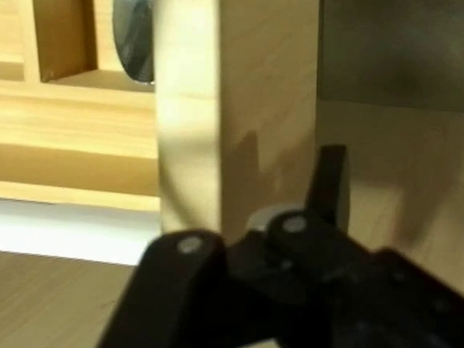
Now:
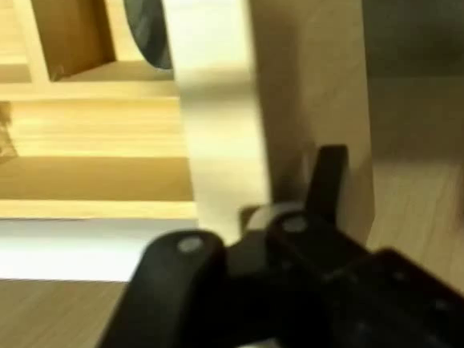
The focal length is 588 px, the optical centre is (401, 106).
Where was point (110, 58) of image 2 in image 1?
[93, 67]
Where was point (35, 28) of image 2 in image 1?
[33, 37]
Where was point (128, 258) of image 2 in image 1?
[91, 241]
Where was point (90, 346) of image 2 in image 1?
[32, 326]
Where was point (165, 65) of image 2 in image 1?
[142, 79]
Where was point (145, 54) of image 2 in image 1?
[126, 68]
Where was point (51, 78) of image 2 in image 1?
[42, 79]
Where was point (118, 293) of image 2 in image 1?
[63, 280]
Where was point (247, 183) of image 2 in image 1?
[202, 189]
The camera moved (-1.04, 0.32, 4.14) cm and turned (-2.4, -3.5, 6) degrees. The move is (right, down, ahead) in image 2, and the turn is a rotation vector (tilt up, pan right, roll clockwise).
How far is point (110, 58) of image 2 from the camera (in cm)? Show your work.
Same point in image 1: (93, 67)
Lens distortion: small
Without the rotation = (93, 67) rotated by (2.4, 3.5, -6) degrees = (133, 73)
Disparity in x = 133 − 110 = 23 px
Pixels from centre = 133 − 401 = -268 px
Depth = (focal length × move right − pixels from centre × move ahead) / disparity = (588 × (-1.04) − (-268) × 4.14) / 23 = (-611.52 − (-1109.52)) / 23 = 498 / 23 = 21.7 cm
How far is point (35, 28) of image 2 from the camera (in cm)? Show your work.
Same point in image 1: (33, 37)
Lens distortion: small
Without the rotation = (33, 37) rotated by (2.4, 3.5, -6) degrees = (73, 51)
Disparity in x = 73 − 35 = 38 px
Pixels from centre = 73 − 401 = -328 px
Depth = (focal length × move right − pixels from centre × move ahead) / disparity = (588 × (-1.04) − (-328) × 4.14) / 38 = (-611.52 − (-1357.92)) / 38 = 746.4 / 38 = 19.6 cm
